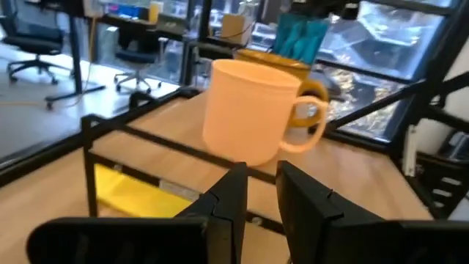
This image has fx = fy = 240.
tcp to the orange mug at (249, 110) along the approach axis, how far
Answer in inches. 4.1 inches
